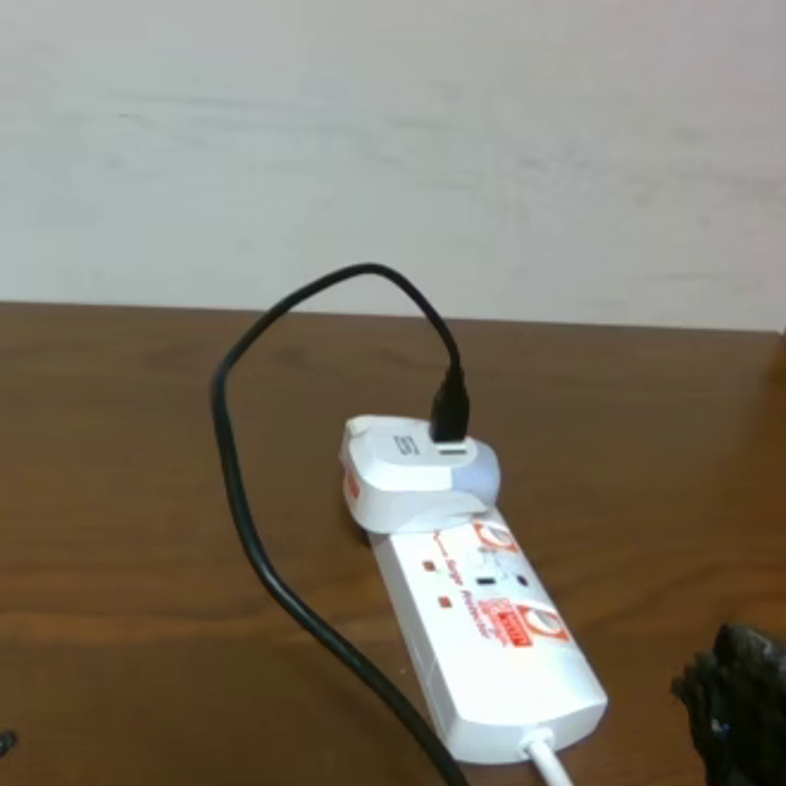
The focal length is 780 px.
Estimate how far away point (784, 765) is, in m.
0.073
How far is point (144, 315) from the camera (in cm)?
60.2
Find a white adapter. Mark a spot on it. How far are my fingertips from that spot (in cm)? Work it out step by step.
Where the fingertips would meet: pixel (291, 709), depth ≈ 9.5 cm
White adapter: pixel (515, 691), depth ≈ 28.3 cm
Ahead = object depth − fingertip depth = 28.3 − 9.5 = 18.8 cm
Right of the fingertips ≈ 8.2 cm
Down from the fingertips ≈ 6.3 cm
Distance = √(ahead² + right² + down²) = √(18.8² + 8.2² + 6.3²) = 21.5 cm
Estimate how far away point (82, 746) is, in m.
0.274
